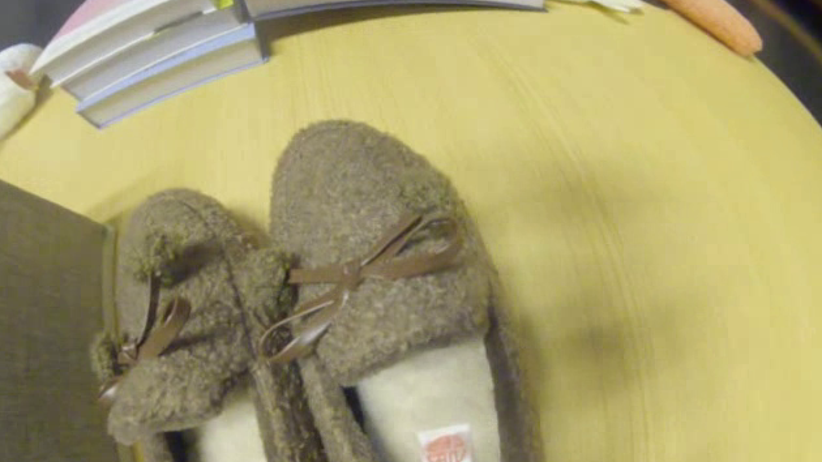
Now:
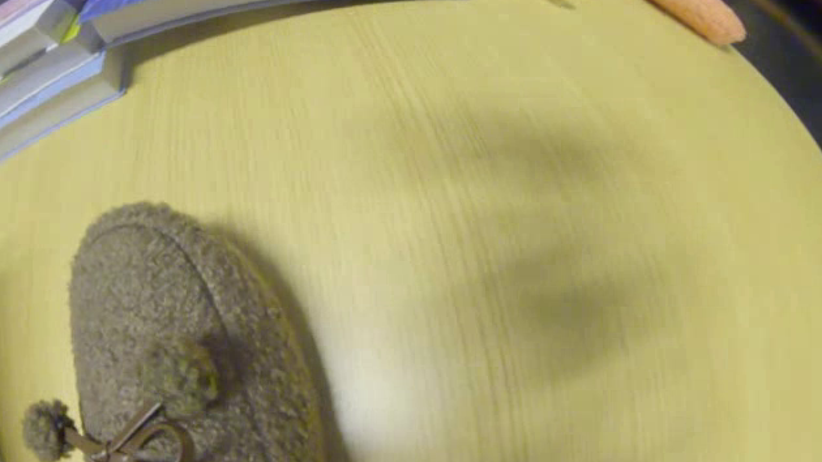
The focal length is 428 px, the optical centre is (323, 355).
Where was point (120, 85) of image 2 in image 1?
[263, 54]
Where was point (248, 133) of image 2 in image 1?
[397, 97]
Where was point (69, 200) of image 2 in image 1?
[223, 141]
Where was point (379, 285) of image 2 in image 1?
[521, 208]
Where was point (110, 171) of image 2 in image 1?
[266, 120]
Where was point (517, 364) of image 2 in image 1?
[629, 272]
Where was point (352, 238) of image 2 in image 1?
[497, 174]
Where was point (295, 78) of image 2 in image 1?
[427, 61]
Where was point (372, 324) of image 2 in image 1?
[520, 237]
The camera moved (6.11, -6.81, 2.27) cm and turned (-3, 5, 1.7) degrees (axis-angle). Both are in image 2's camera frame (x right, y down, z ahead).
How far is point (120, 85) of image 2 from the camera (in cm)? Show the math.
In image 1: (263, 54)
Lens distortion: too large to triangulate
Estimated depth: about 21.3 cm
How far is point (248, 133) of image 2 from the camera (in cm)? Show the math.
In image 1: (397, 97)
Lens distortion: too large to triangulate
Estimated depth: about 19.3 cm
